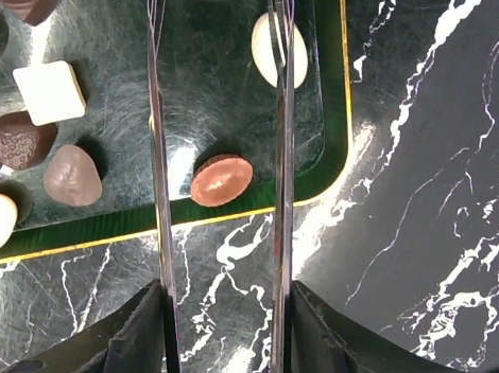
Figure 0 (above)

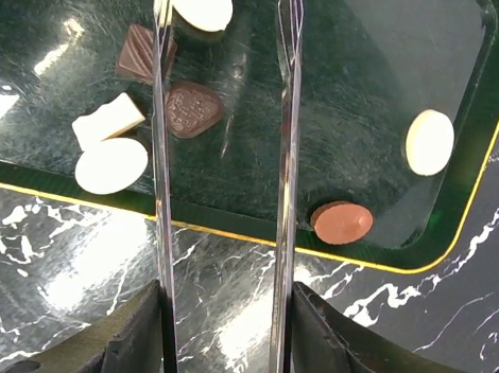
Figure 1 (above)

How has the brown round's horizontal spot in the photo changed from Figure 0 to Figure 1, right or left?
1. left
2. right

2

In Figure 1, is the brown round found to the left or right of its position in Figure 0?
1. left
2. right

2

